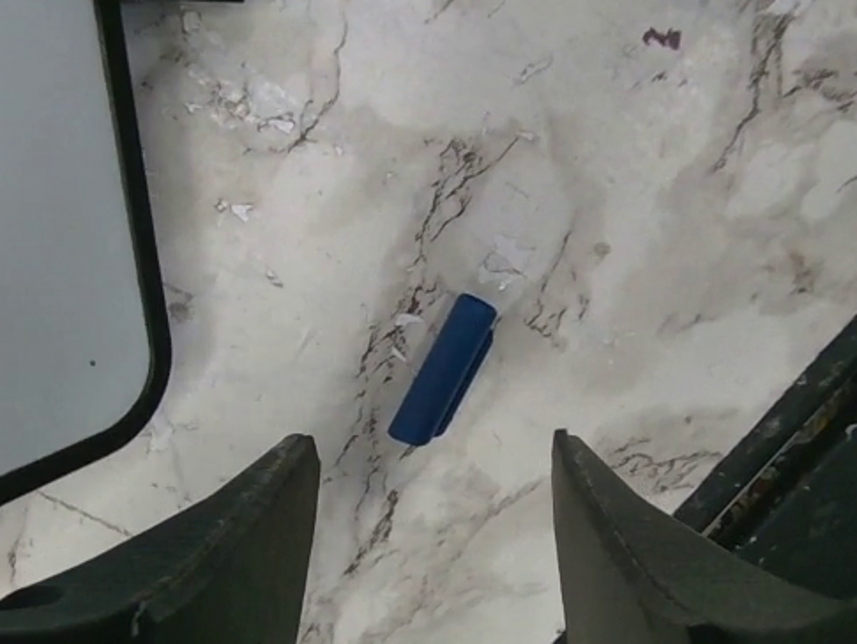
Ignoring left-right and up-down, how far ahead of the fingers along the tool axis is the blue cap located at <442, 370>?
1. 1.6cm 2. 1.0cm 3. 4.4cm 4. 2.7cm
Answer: 3
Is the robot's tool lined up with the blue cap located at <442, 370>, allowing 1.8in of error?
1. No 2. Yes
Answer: 2
